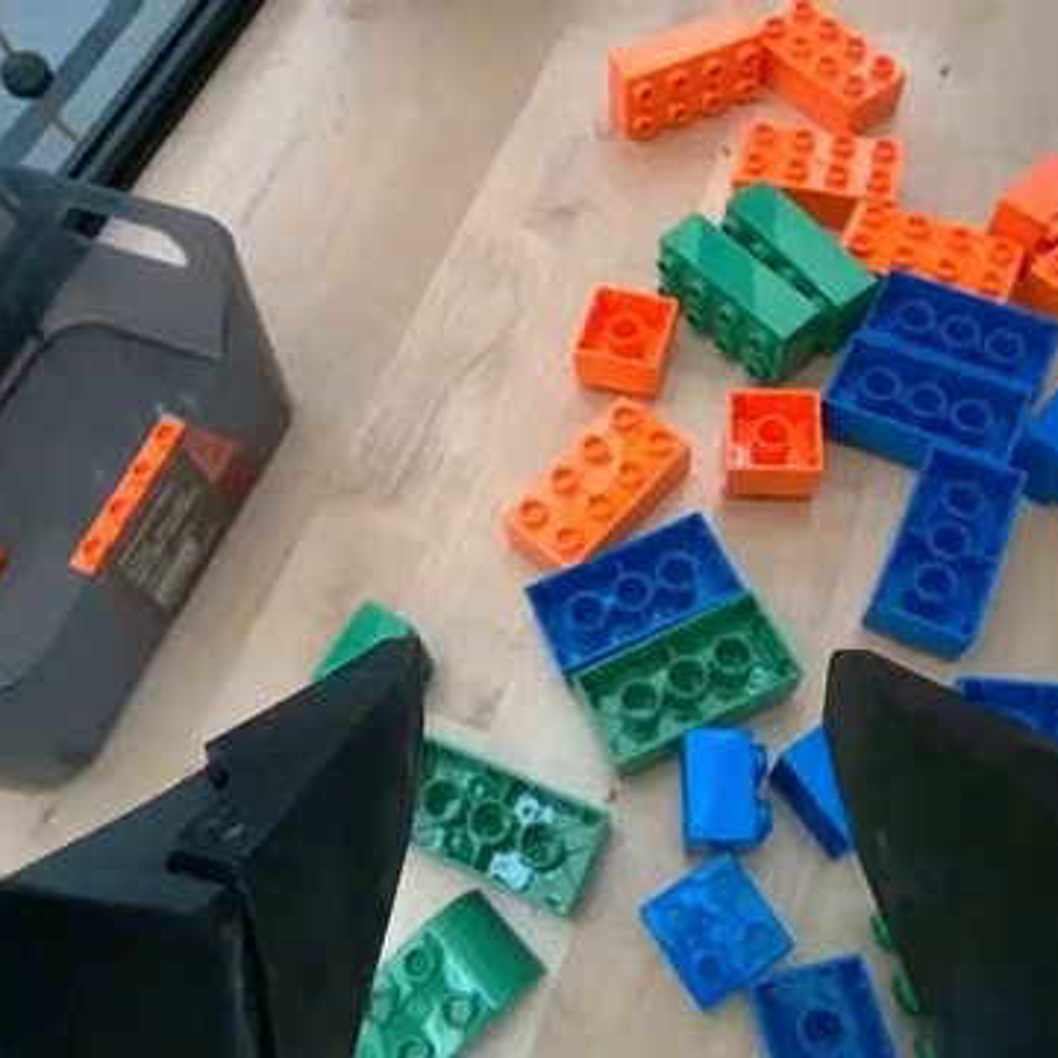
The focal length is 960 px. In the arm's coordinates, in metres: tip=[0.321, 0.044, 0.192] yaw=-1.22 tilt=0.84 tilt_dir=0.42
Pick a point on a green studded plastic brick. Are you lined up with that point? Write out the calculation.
Green studded plastic brick: at (515, 833)
Where the gripper would land if lowered vertically: (637, 912)
Gap right in the image ≈ -0.036 m
Gap up in the image ≈ 0.023 m
Image right, in the arm's axes = (cos(yaw), sin(yaw)) = (cos(-1.22), sin(-1.22)) = (0.344, -0.939)
Image up, in the arm's axes = (-sin(yaw), cos(yaw)) = (0.939, 0.344)
Move = gap right × image right + gap up × image up = -0.036 × (0.344, -0.939) + 0.023 × (0.939, 0.344) = (0.009, 0.042) m
Target = tip + move = (0.321, 0.044) + (0.009, 0.042) = (0.330, 0.086) m
Length of the move = √(0.009² + 0.042²) = 0.043 m
Lined up (within 0.02 m)? 0.043 ≥ 0.02, so no
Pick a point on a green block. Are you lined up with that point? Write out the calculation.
Green block: at (703, 674)
Where the gripper would land if lowered vertically: (637, 912)
Gap right in the image ≈ 0.024 m
Gap up in the image ≈ 0.068 m
Image right, in the arm's axes = (cos(yaw), sin(yaw)) = (cos(-1.22), sin(-1.22)) = (0.344, -0.939)
Image up, in the arm's axes = (-sin(yaw), cos(yaw)) = (0.939, 0.344)
Move = gap right × image right + gap up × image up = 0.024 × (0.344, -0.939) + 0.068 × (0.939, 0.344) = (0.072, 0.001) m
Target = tip + move = (0.321, 0.044) + (0.072, 0.001) = (0.393, 0.045) m
Length of the move = √(0.072² + 0.001²) = 0.072 m
Lined up (within 0.02 m)? 0.072 ≥ 0.02, so no
